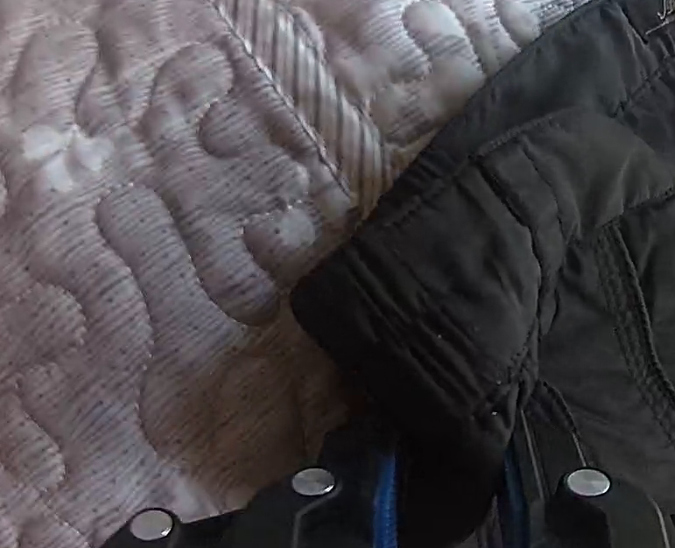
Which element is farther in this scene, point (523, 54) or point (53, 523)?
point (523, 54)

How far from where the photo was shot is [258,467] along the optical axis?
12.1 centimetres

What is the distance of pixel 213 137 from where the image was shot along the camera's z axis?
0.130 meters

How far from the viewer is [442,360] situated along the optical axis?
9.4cm

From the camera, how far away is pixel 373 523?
76mm

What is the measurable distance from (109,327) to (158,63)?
67 millimetres

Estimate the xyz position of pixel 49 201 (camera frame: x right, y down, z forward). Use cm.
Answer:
(-7.0, -1.6, 11.5)

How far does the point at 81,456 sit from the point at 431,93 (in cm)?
13.0

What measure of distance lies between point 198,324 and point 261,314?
15 millimetres

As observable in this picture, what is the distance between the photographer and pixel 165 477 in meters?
0.114

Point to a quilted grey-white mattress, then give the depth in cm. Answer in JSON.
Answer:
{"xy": [97, 39], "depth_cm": 12.4}

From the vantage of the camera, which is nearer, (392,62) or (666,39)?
(392,62)

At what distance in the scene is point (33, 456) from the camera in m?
0.105

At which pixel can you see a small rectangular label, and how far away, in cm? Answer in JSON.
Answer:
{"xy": [673, 11], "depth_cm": 16.6}

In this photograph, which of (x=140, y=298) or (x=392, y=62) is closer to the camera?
(x=140, y=298)

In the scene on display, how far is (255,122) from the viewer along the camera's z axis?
0.133 metres

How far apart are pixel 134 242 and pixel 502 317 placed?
0.084 meters

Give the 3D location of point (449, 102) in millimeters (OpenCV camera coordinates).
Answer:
(31, -48, 144)

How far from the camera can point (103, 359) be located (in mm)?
115
